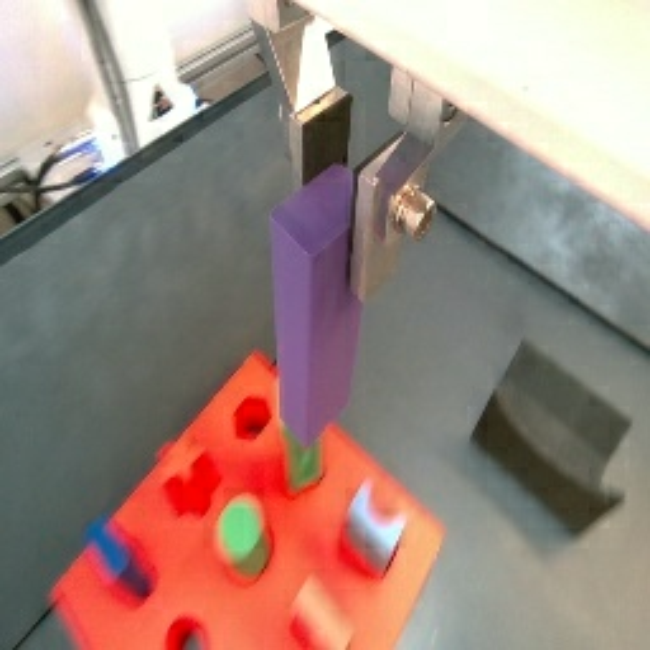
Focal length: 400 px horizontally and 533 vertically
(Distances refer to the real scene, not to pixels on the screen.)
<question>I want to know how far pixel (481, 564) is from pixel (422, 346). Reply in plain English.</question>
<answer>That's roughly 7.6 inches.</answer>
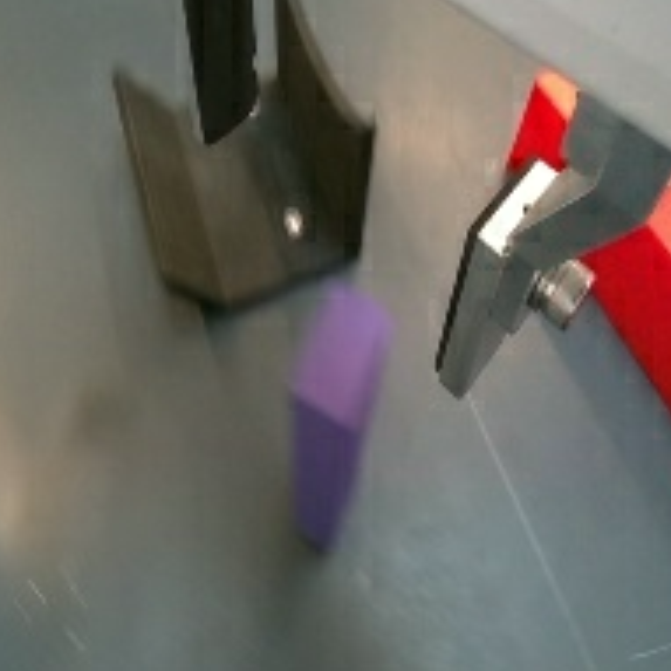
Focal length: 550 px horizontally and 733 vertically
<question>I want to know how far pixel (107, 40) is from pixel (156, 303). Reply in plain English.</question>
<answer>That's roughly 6.9 inches.</answer>
